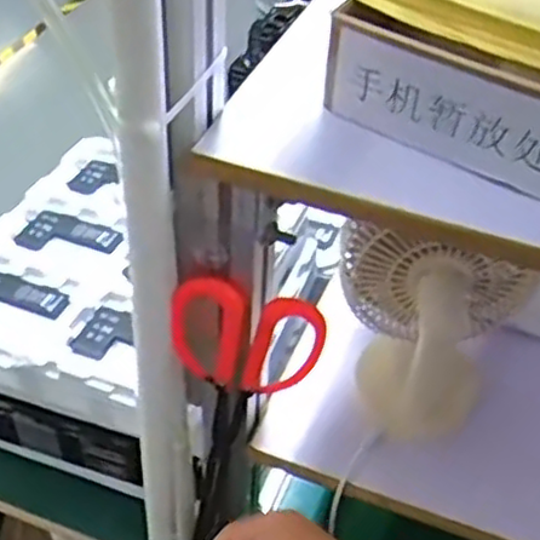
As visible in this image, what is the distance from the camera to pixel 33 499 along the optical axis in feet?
2.722

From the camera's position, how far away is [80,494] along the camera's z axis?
843 millimetres

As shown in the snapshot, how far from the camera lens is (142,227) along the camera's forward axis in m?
0.455

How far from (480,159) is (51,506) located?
598mm

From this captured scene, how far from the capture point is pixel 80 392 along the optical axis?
70.6 cm

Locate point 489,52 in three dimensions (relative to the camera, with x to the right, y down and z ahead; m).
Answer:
(0.120, -0.119, 0.447)

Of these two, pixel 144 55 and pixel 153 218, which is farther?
pixel 153 218

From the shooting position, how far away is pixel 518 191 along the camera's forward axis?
0.442m

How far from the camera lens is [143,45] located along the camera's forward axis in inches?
15.25

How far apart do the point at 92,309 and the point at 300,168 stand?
11.82 inches

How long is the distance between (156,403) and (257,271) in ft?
0.443

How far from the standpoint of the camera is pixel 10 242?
0.810 meters

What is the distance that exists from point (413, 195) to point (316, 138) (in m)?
0.070

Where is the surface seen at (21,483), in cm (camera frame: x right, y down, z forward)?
(-25.8, 22.1, 83.8)

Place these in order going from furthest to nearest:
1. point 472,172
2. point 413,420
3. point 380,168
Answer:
point 413,420 → point 380,168 → point 472,172

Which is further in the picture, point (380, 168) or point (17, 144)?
point (17, 144)

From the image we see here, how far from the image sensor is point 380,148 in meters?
0.483

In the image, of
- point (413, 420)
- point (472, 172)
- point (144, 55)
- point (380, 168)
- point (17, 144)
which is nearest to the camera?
point (144, 55)

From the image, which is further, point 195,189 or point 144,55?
point 195,189

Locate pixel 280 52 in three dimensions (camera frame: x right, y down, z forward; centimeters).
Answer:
(0.6, -13.5, 51.1)

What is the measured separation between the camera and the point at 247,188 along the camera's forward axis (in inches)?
18.11

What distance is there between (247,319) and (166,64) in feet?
0.616

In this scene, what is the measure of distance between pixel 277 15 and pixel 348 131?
32.06 inches
